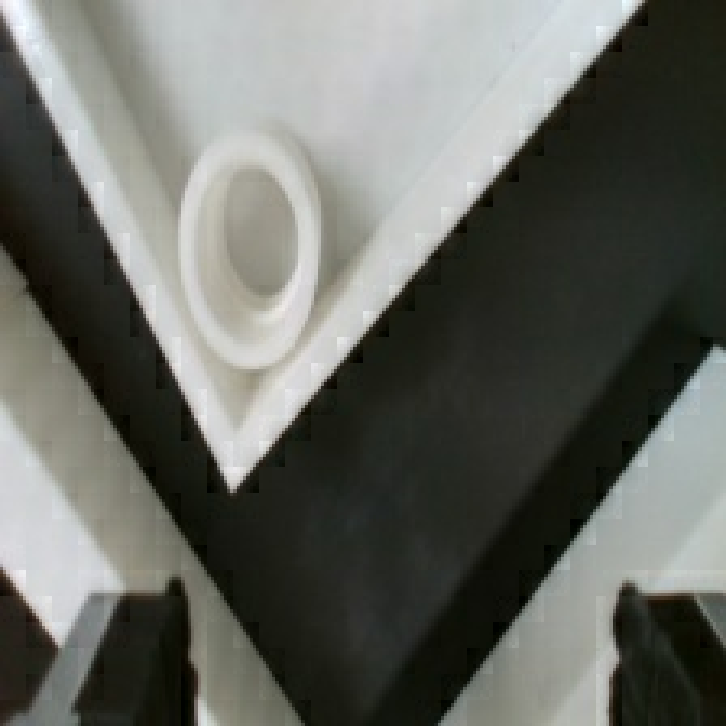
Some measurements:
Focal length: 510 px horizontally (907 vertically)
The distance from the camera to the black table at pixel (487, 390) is 15.8 centimeters.
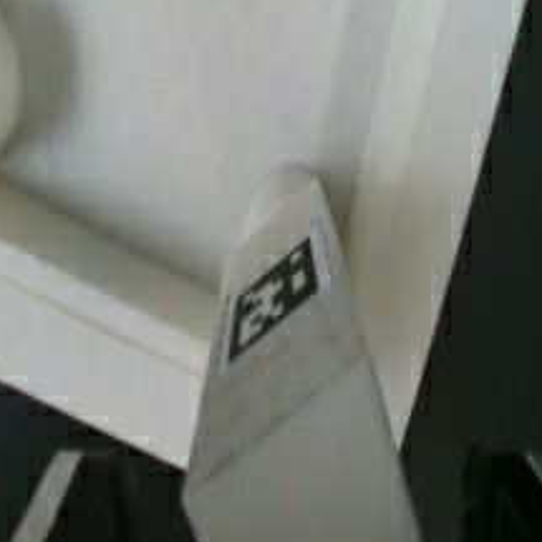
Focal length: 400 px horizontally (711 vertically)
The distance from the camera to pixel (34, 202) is 14.4 centimeters.
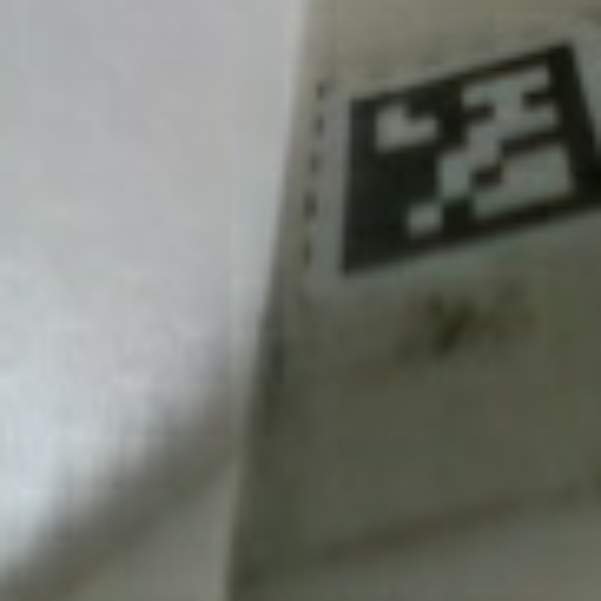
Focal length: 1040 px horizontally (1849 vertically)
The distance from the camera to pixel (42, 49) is 14.5 centimeters.
